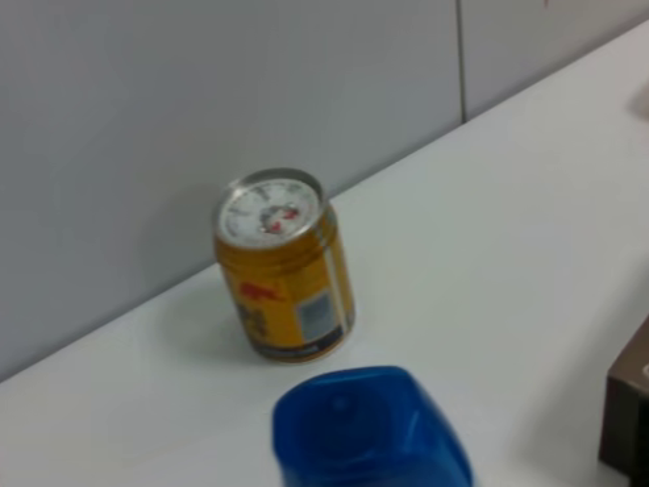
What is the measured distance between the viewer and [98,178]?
17.62 inches

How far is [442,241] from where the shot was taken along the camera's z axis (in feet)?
1.623

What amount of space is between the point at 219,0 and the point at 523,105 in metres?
0.269

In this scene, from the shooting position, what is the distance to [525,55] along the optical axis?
0.610m

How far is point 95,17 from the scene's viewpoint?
39.8 centimetres

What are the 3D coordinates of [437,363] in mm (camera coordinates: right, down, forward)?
(58, 62, 417)

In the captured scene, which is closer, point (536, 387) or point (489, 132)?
point (536, 387)

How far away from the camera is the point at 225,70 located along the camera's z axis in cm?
46.2

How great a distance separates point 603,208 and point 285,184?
0.671ft

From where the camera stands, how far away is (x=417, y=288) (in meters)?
0.465

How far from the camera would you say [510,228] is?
496mm

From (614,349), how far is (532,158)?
17.8cm

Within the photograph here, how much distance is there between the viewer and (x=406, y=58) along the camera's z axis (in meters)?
0.539

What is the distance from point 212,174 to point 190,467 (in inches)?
7.34

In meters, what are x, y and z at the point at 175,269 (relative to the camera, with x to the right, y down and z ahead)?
(-0.094, 0.016, 0.501)

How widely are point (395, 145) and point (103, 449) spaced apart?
294mm

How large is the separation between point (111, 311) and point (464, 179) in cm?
24.7

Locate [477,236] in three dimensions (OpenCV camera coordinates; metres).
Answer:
(0.094, -0.004, 0.495)

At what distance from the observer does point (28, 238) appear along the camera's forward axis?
442 millimetres

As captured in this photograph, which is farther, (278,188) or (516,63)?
(516,63)
